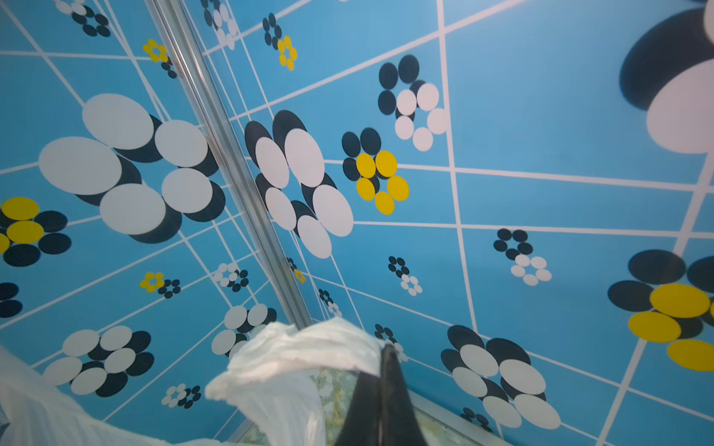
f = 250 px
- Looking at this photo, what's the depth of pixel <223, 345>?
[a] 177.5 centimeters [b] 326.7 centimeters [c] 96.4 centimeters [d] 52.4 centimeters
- d
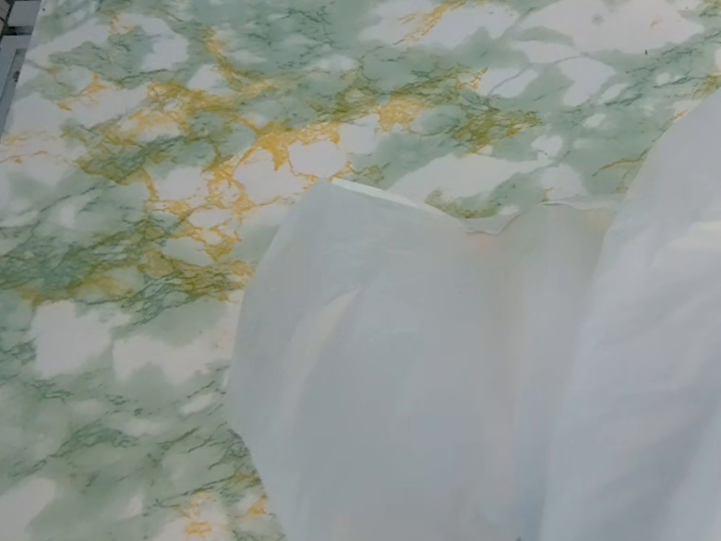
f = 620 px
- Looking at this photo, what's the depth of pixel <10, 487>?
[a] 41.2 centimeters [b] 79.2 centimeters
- a
